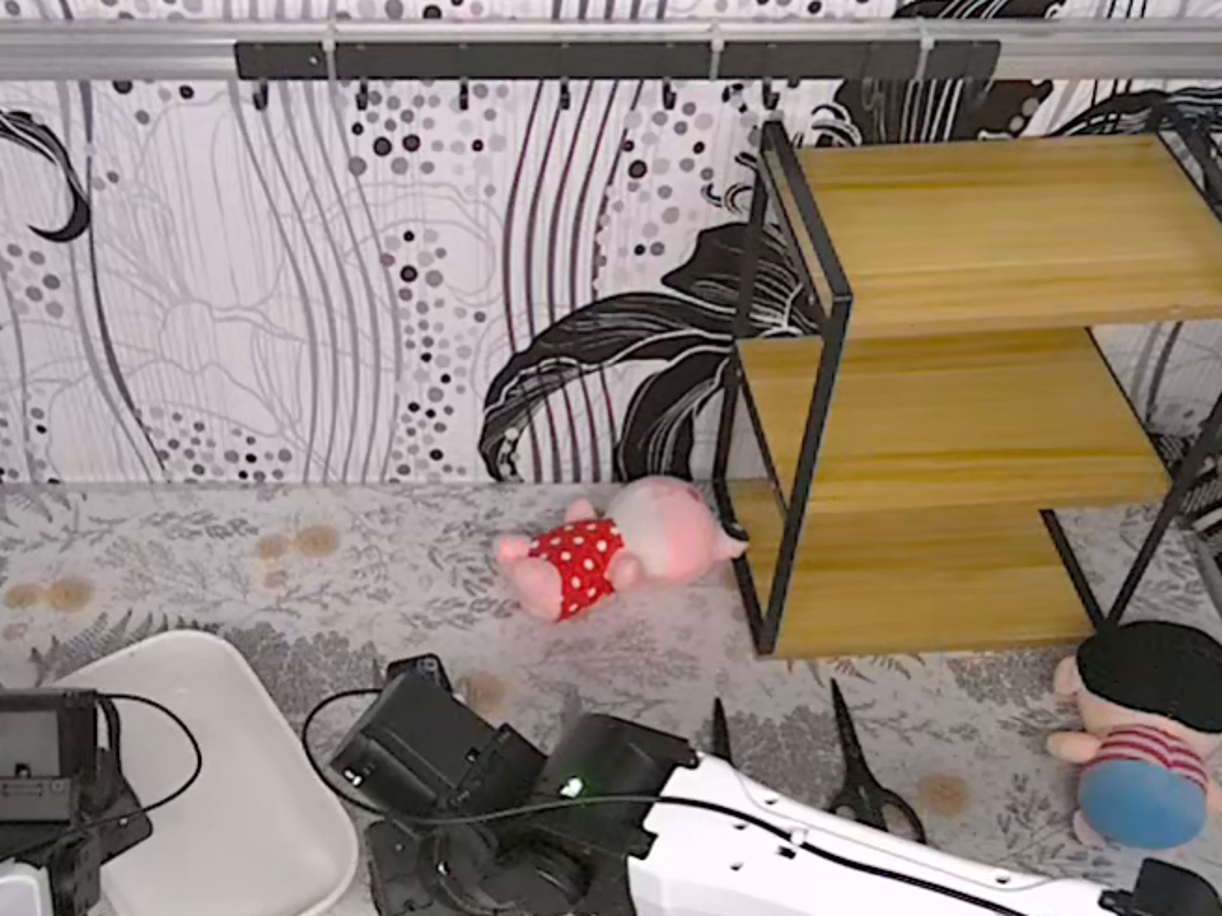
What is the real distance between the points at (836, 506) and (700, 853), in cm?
50.5
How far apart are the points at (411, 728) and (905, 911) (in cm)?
22.6
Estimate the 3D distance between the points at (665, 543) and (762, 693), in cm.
14.3
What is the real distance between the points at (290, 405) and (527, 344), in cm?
21.7
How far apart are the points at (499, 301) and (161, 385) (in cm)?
30.6
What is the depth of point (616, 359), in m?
1.178
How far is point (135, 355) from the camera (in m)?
1.166
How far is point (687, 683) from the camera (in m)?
1.104
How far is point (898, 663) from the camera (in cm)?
111.3
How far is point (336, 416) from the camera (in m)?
1.223
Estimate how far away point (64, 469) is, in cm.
125.6
